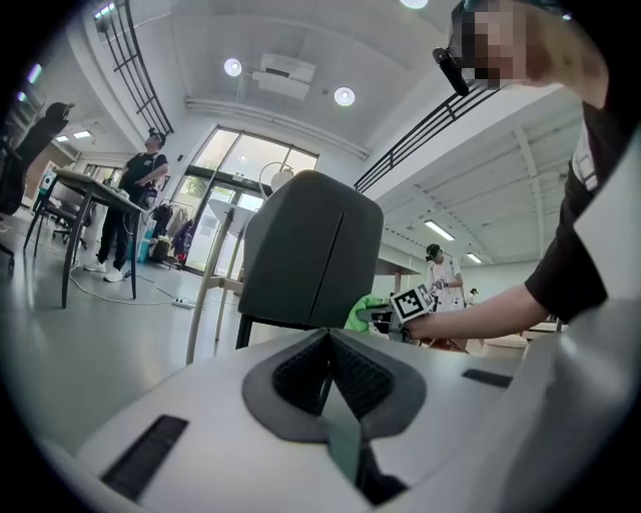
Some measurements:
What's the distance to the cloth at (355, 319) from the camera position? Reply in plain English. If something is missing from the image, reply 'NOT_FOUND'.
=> 418 mm, roughly.
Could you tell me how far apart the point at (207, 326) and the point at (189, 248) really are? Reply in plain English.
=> It comes to 2990 mm.
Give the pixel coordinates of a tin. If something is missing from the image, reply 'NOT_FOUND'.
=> NOT_FOUND
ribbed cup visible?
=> No.
